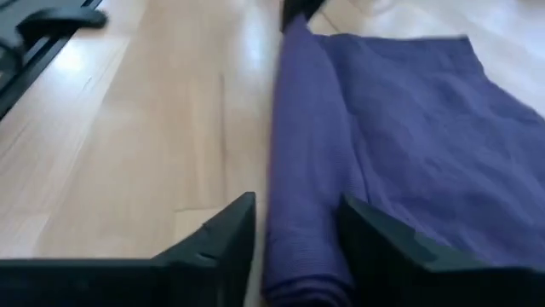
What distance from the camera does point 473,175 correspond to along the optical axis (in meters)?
0.135

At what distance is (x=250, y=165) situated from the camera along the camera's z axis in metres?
0.135

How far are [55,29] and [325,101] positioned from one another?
0.223m

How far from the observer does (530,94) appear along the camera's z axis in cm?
20.7

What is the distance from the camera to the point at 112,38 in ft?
0.714

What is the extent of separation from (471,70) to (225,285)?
0.809 feet

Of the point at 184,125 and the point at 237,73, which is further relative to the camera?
the point at 237,73

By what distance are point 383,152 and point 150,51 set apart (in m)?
0.180

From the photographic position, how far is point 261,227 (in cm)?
11.1

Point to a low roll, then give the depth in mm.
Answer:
(300, 170), 121 mm

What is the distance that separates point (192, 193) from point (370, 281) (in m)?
0.077

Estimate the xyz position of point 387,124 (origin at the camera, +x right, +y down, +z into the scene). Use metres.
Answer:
(0.064, -0.017, 0.155)

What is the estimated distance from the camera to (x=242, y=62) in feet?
0.676

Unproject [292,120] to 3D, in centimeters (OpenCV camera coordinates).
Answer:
(1.0, -1.7, 14.5)

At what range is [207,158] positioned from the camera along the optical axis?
0.444 feet

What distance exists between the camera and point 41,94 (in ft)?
0.529

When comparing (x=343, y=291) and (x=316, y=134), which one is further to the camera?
(x=316, y=134)
